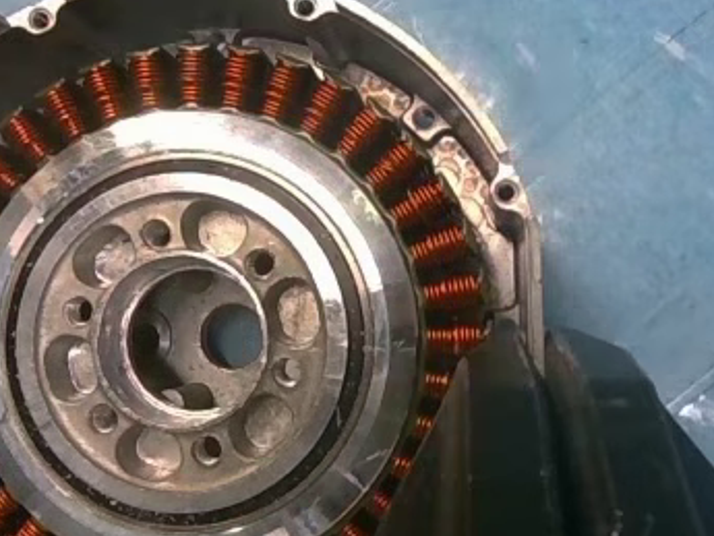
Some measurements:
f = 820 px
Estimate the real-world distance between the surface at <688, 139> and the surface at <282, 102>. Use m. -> Roughly 0.062 m.
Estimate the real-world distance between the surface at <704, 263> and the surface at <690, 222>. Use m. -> Roughly 0.007 m.
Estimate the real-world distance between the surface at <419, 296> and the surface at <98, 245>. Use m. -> Roughly 0.043 m.
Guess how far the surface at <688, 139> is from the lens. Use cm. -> Roughly 12.2 cm.
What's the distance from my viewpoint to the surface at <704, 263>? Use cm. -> Roughly 12.1 cm.
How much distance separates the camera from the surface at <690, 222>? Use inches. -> Roughly 4.8 in.
